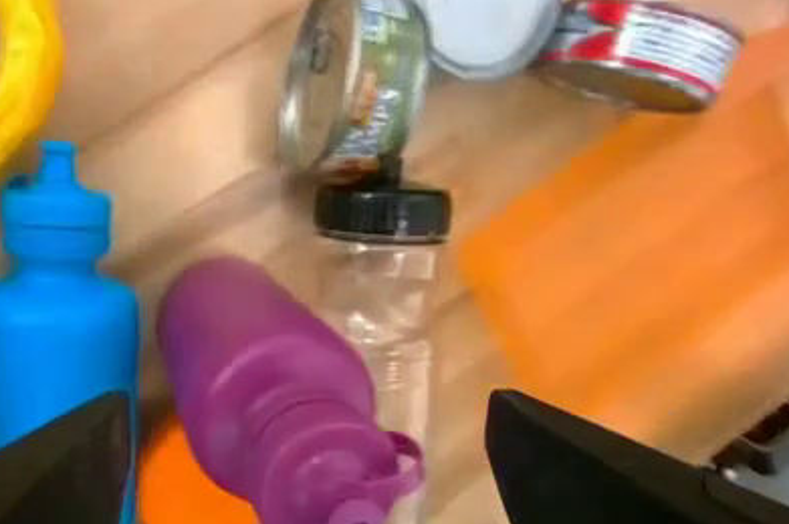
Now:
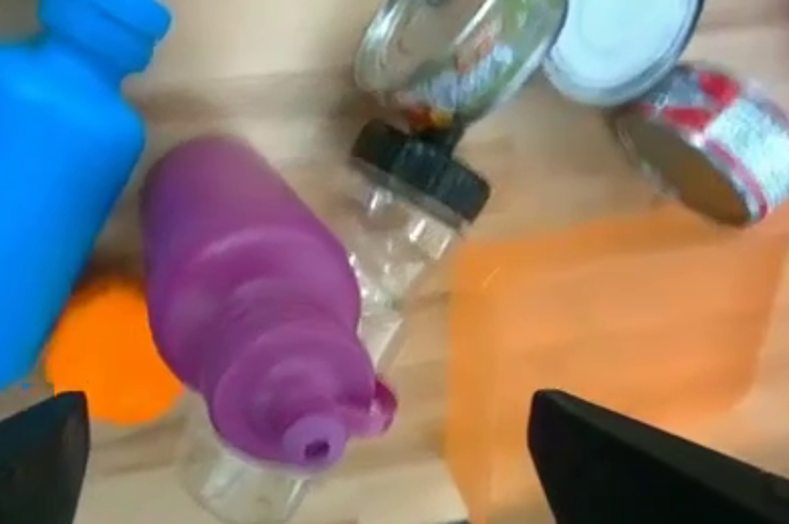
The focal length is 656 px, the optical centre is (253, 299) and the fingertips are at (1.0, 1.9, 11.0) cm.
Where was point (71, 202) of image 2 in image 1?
[99, 382]
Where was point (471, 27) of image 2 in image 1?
[350, 87]
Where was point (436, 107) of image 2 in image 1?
[361, 158]
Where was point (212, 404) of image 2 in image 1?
[262, 517]
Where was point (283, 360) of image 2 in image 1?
[305, 462]
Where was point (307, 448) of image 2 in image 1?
out of view
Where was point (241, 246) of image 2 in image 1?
[242, 368]
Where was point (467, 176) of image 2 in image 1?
[420, 196]
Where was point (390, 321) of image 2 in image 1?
[418, 351]
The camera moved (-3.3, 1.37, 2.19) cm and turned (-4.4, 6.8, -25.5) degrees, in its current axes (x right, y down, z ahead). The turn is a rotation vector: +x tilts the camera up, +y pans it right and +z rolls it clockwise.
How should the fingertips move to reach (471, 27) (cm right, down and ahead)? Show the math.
In image 1: (350, 87)
Lens distortion: small
Corrected for the turn = (350, 87) rotated by (4.4, -6.8, 25.5) degrees = (368, 83)
Disparity in x = 368 - 471 = -103 px
Pixels from centre = 368 - 253 = 115 px
Depth = (focal length * move right - pixels from centre * move ahead) / disparity = (656 * (-3.3) - 115 * 2.19) / (-103) = (-2164.8 - 251.85) / (-103) = -2416.65 / (-103) = 23.5 cm
Right of the camera = (x - centre x) * depth / focal length = (471 - 253) * 23.5 / 656 = 7.8 cm
Down from the camera = (y - centre y) * depth / focal length = (27 - 299) * 23.5 / 656 = -9.7 cm
Offset = (right, down, depth) - fingertips = (7.8, -9.7, 23.5) - (1.0, 1.9, 11.0) = (6.8, -11.6, 12.5) cm
Between the fingers? no
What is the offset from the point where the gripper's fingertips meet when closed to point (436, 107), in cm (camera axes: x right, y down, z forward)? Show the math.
In image 1: (361, 158)
Lens distortion: small
Corrected for the turn = (361, 158) rotated by (4.4, -6.8, 25.5) degrees = (347, 153)
Disparity in x = 347 - 436 = -89 px
Pixels from centre = 347 - 253 = 94 px
Depth = (focal length * move right - pixels from centre * move ahead) / disparity = (656 * (-3.3) - 94 * 2.19) / (-89) = (-2164.8 - 205.86) / (-89) = -2370.66 / (-89) = 26.6 cm
Right of the camera = (x - centre x) * depth / focal length = (436 - 253) * 26.6 / 656 = 7.4 cm
Down from the camera = (y - centre y) * depth / focal length = (107 - 299) * 26.6 / 656 = -7.8 cm
Offset = (right, down, depth) - fingertips = (7.4, -7.8, 26.6) - (1.0, 1.9, 11.0) = (6.4, -9.7, 15.6) cm
Between the fingers? no
